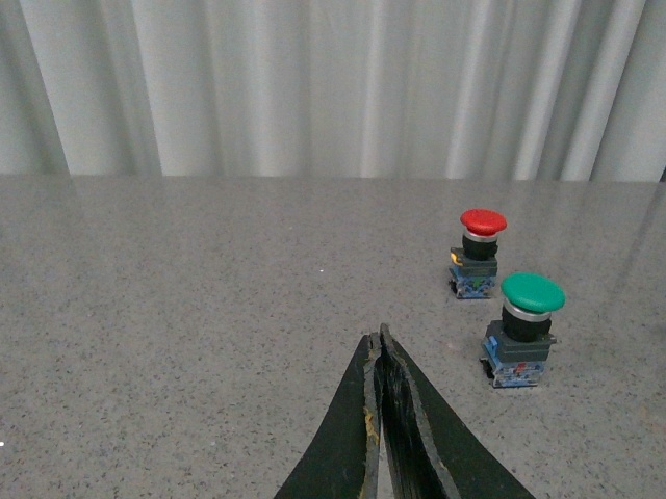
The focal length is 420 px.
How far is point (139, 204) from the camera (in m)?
0.579
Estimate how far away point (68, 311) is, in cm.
36.3
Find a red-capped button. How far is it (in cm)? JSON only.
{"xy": [482, 222], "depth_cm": 35.0}
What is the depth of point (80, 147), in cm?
65.8
